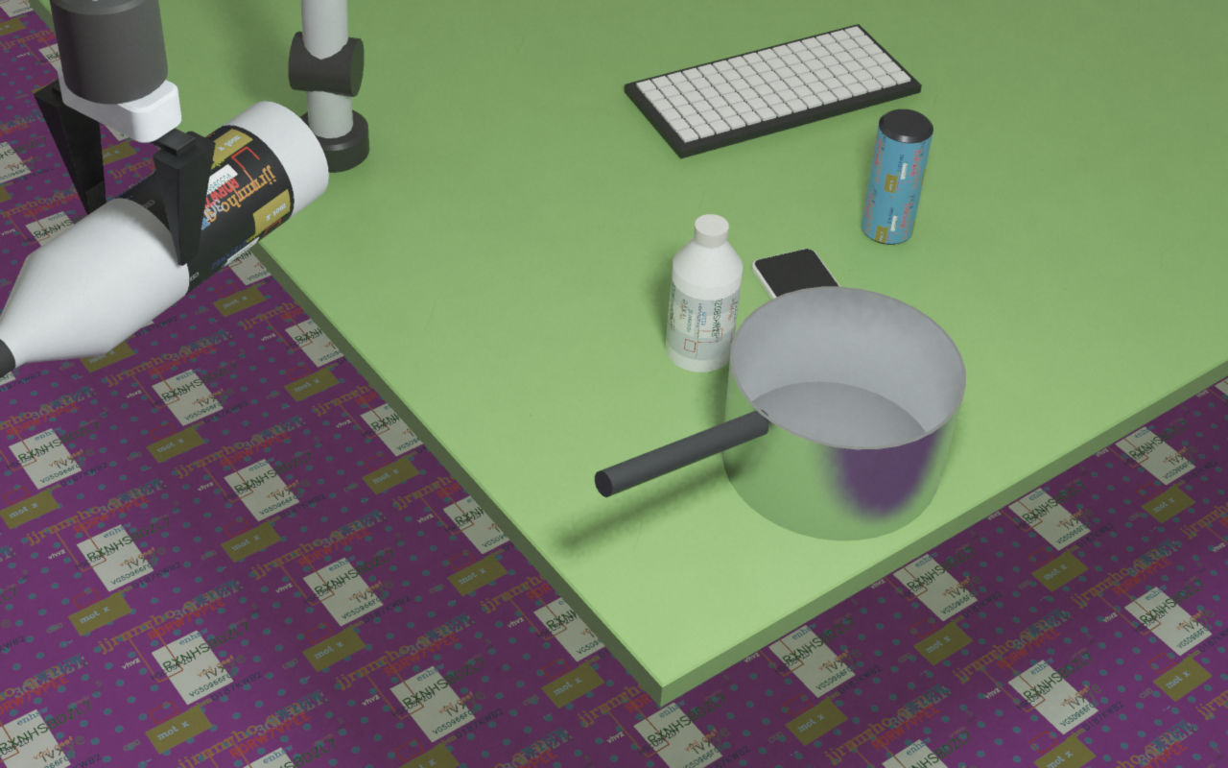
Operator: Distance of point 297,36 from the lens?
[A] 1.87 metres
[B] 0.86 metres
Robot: [A]
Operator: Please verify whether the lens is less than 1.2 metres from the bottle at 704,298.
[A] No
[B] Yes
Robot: [A]
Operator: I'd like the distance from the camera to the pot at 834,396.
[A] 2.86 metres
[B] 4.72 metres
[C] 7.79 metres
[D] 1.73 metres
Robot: [D]
